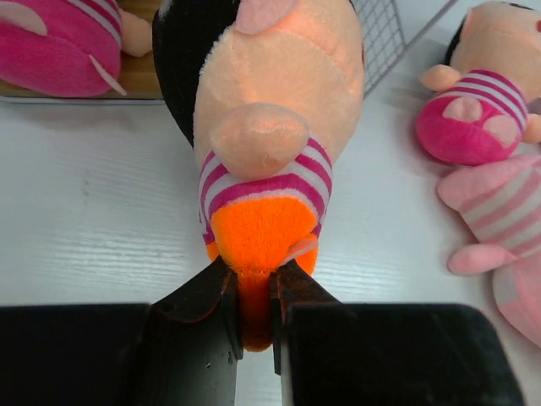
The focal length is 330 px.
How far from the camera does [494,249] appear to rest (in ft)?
0.936

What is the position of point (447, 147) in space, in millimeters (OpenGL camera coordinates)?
(156, 54, -293)

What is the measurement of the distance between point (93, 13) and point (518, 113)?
340 mm

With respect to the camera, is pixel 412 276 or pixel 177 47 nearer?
pixel 177 47

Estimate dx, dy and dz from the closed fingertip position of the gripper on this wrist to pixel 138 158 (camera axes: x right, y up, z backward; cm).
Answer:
(-9.7, 5.4, -10.3)

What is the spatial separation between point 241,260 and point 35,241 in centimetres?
18.7

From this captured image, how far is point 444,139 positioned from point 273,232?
25.1 centimetres

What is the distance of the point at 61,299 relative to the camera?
21.6 centimetres

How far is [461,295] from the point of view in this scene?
11.97 inches

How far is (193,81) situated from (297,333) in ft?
0.411

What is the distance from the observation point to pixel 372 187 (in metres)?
0.306

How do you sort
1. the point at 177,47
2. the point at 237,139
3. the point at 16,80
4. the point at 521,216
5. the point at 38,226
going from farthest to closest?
the point at 521,216 → the point at 38,226 → the point at 16,80 → the point at 177,47 → the point at 237,139

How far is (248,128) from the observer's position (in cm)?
9.9

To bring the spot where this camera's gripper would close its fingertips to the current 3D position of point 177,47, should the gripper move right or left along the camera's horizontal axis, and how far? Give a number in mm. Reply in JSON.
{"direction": "left", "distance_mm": 31}

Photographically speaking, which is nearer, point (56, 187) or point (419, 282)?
point (56, 187)

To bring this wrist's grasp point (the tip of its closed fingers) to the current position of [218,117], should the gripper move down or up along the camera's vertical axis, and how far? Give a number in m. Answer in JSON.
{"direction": "up", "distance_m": 0.048}

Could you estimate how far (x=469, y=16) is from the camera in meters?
0.315

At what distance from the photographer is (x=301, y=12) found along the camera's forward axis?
11.0cm

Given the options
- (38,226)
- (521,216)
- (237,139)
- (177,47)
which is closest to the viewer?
(237,139)

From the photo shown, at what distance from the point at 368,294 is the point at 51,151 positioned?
269 mm

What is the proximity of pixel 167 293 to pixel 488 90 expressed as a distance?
31.7 centimetres

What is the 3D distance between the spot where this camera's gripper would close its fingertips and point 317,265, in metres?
0.133

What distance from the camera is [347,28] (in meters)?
0.120

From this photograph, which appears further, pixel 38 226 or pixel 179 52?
pixel 38 226

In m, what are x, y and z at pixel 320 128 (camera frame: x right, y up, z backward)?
(0.018, 0.030, -0.126)

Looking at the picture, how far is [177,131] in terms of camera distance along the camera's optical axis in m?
0.266

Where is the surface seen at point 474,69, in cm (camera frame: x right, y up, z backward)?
(18.6, 12.7, -30.2)
